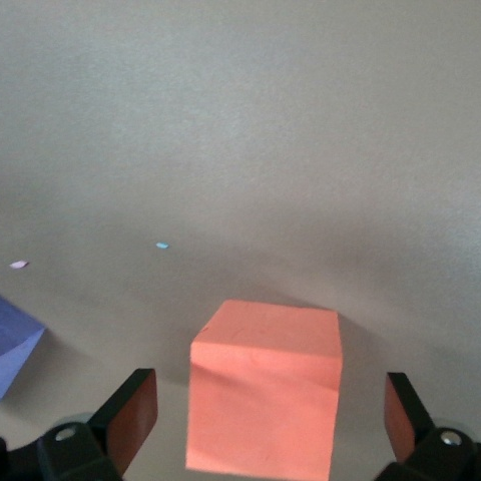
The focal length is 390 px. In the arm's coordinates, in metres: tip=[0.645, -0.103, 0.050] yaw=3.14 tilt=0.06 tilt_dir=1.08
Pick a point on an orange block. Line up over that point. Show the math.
Orange block: pixel (264, 401)
Spot straight below the gripper: (271, 391)
Offset right in the picture: about -0.003 m
Offset up in the picture: about -0.002 m
Picture right, in the arm's axes = (cos(yaw), sin(yaw)) = (cos(3.14), sin(3.14)) = (-1.000, 0.002)
Picture up, in the arm's axes = (-sin(yaw), cos(yaw)) = (-0.002, -1.000)
Move = offset right * picture right + offset up * picture up = -0.003 * (-1.000, 0.002) + (-0.002) * (-0.002, -1.000) = (0.003, 0.002) m
Target = tip + move = (0.645, -0.103) + (0.003, 0.002) = (0.648, -0.101) m
Length of the move = sqrt(0.003^2 + 0.002^2) = 0.004 m
Already lined up (within 0.02 m)? 0.004 < 0.02, so yes
